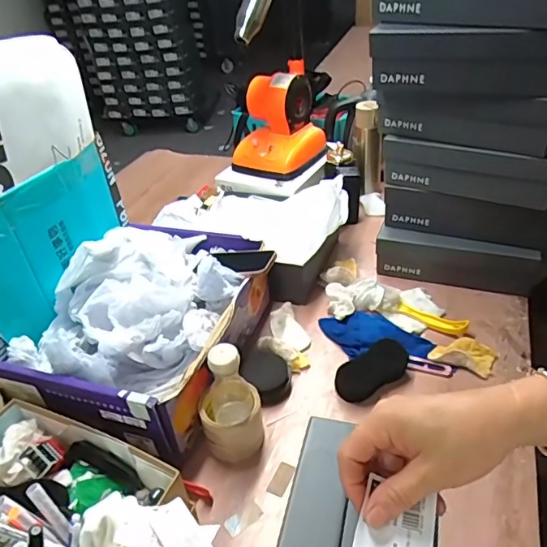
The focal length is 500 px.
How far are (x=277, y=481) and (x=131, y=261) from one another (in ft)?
1.296

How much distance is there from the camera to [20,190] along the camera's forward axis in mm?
714

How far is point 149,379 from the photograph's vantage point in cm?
76.8

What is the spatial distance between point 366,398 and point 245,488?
0.756ft

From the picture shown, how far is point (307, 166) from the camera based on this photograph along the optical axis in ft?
3.853

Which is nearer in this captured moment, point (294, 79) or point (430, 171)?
point (430, 171)

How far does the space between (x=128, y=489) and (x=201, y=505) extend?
99 mm

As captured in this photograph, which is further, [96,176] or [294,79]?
[294,79]

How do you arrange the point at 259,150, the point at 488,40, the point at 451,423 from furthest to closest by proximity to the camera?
the point at 259,150
the point at 488,40
the point at 451,423

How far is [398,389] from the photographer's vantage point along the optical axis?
31.43 inches

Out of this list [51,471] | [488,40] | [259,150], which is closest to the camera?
[51,471]

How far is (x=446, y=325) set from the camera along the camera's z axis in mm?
889

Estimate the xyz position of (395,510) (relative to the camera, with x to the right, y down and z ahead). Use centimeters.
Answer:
(8.0, 15.6, 32.9)

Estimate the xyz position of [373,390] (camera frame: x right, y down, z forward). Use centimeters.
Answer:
(15.9, 18.6, 79.2)

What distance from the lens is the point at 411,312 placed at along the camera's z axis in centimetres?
92.1

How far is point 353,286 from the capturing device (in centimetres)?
94.3

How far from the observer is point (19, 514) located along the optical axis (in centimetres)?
53.4

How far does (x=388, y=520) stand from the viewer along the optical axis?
329 millimetres

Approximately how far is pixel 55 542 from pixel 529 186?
32.96 inches

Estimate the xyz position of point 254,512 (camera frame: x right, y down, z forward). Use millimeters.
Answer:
(-25, 316, 661)

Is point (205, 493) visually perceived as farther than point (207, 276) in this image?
No

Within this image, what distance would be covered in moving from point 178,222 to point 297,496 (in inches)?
30.88

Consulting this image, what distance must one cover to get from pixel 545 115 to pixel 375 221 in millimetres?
486
